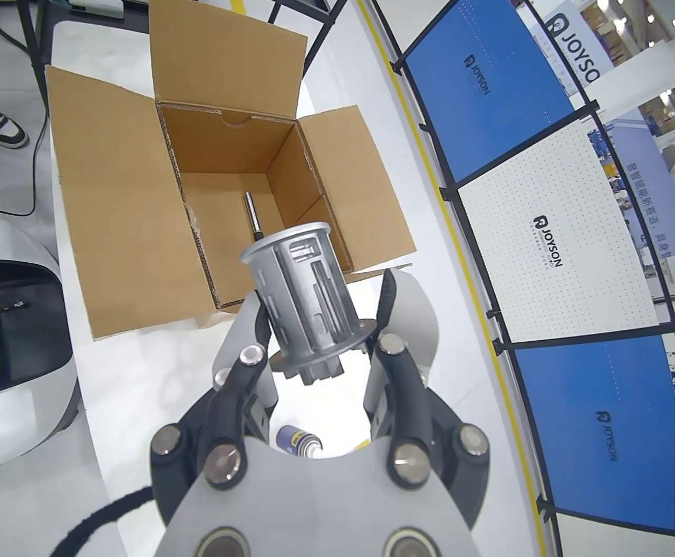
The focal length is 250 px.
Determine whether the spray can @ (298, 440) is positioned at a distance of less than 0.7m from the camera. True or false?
True.
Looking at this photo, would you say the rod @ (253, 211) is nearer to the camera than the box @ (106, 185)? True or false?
False.
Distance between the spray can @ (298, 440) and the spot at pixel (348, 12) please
374.5cm.
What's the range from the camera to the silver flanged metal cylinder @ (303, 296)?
10.6cm.
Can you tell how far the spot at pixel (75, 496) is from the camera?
72.0cm.
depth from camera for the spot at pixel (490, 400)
194.9cm.
